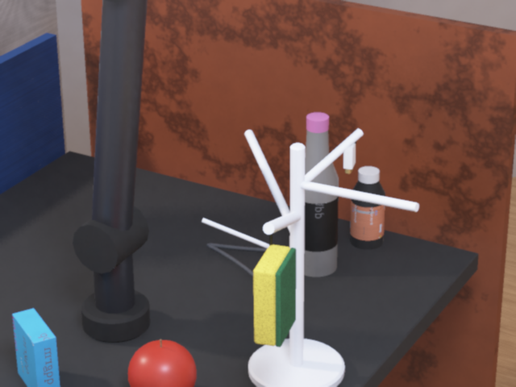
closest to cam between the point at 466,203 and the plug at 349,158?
the plug at 349,158

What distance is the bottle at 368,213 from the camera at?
roughly 2.0 metres

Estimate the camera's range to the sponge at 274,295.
roughly 1.5 metres

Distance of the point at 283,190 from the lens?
roughly 2.3 metres

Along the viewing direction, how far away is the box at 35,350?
roughly 1.7 metres

